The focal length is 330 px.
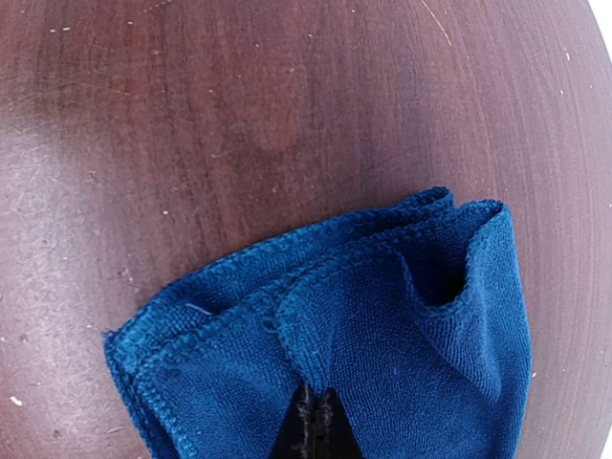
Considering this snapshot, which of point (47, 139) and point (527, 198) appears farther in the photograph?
point (527, 198)

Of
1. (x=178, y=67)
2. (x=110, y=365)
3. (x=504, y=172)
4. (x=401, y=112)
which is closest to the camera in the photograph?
(x=110, y=365)

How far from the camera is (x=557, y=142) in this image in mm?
167

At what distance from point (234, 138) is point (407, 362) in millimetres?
96

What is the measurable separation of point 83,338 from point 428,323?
0.111 metres

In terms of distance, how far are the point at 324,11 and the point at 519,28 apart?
15.3 cm

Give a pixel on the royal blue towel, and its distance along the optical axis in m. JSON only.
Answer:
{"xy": [382, 335], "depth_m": 0.101}

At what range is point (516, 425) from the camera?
0.114m

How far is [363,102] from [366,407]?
111mm

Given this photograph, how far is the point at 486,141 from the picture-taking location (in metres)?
0.139

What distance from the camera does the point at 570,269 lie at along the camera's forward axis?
0.173 metres

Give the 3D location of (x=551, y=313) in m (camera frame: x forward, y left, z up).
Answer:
(0.164, -0.154, -0.055)

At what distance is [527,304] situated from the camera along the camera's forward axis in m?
0.152

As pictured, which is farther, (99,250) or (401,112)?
(401,112)

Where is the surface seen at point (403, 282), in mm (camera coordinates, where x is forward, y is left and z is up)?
(100, -29, -18)

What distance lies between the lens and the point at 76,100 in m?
0.081

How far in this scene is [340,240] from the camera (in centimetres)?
10.1

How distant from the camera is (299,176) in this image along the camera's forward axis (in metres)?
0.107
